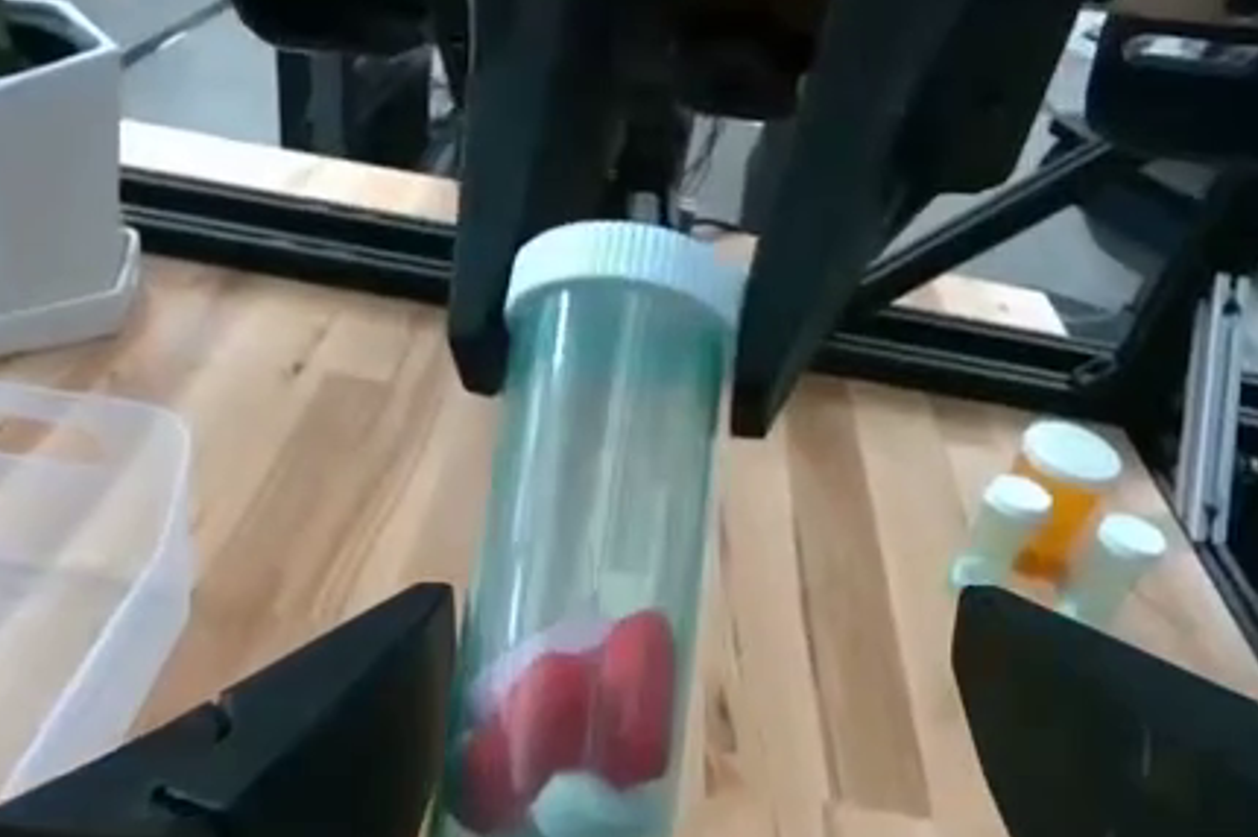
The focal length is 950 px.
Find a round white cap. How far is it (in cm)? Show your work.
Pixel: (1072, 455)
Edges: (1026, 438), (1117, 468)
Size in the image = √((1117 − 1026)² + (468 − 438)²) = 96 px
Real size ≈ 4.4 cm
Distance from the camera = focal length × real size / size in the image = 950 × 4.4 / 96 = 43.5 cm
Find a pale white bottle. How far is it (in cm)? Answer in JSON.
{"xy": [1013, 513], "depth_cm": 42.9}
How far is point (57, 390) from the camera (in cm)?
46.5
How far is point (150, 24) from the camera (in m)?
3.216
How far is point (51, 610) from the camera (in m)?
0.364
